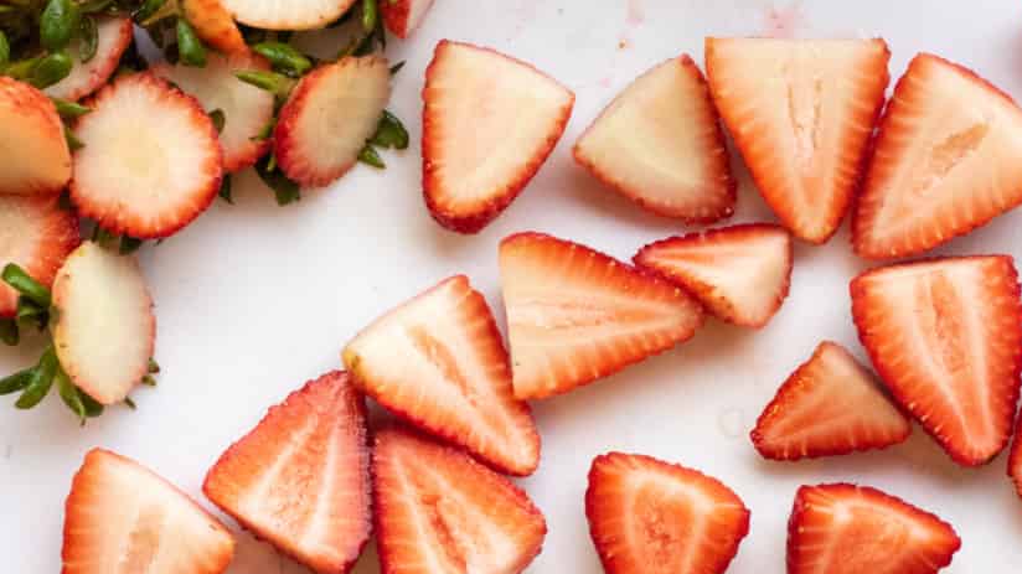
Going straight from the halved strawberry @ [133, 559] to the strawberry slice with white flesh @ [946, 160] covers 15.7 cm.
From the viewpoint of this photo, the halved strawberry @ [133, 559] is 56.0 cm away.
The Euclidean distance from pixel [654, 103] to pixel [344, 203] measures 5.8 cm.
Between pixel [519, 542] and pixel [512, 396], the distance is 2.5 cm.
